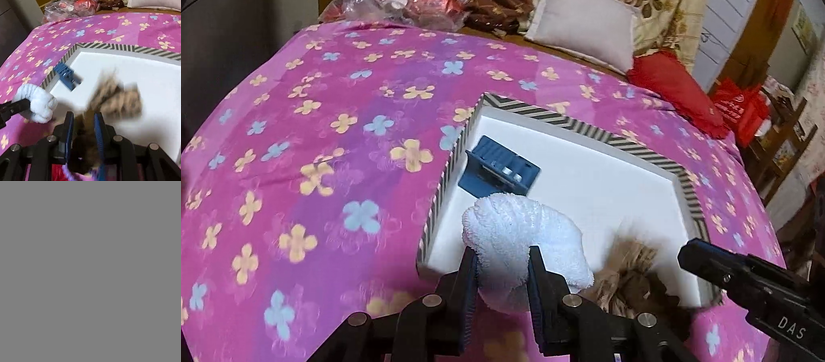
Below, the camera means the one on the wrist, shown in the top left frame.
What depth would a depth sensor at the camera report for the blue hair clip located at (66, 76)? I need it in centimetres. 26
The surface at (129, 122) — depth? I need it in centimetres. 20
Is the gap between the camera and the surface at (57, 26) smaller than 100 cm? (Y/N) Y
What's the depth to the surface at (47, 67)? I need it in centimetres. 39
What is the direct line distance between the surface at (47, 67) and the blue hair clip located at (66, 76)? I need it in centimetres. 17
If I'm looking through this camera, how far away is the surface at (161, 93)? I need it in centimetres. 21
